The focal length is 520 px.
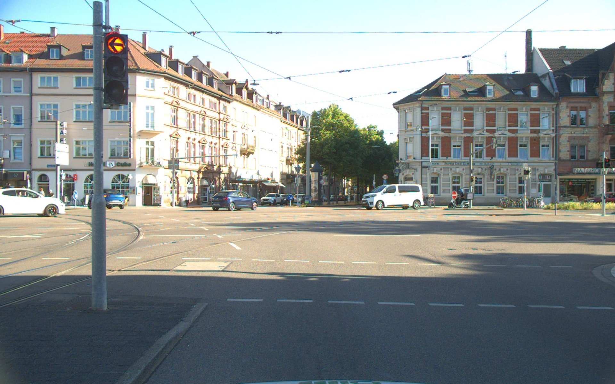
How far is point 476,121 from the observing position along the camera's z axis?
5823 centimetres

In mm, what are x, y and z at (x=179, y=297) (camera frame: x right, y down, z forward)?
(-1793, 1395, 6950)

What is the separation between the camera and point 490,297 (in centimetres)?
756

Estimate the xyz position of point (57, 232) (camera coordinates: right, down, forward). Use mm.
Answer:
(-8551, 1384, 17361)

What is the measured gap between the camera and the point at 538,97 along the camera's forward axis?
58.2m

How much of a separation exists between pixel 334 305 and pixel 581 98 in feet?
199

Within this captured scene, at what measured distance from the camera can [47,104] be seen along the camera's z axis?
187 ft

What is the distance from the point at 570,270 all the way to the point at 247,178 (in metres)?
71.5

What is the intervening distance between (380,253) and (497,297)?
4720mm

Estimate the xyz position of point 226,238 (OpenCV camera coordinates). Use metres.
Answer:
(-2.50, 1.38, 15.01)

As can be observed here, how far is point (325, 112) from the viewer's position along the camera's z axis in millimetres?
68394

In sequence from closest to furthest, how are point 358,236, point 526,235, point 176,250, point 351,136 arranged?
point 176,250
point 358,236
point 526,235
point 351,136

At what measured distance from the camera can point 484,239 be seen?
15927 mm

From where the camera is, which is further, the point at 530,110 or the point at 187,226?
the point at 530,110

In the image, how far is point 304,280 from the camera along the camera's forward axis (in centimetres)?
853

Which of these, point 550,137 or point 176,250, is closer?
point 176,250

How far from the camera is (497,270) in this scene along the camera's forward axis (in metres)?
10.1

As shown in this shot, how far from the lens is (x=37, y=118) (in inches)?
2244

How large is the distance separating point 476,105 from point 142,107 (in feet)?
122

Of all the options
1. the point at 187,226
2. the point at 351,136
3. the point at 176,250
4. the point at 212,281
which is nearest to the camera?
the point at 212,281

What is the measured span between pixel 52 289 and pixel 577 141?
6124 cm

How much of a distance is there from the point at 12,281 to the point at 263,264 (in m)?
4.23

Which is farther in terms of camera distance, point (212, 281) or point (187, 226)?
point (187, 226)
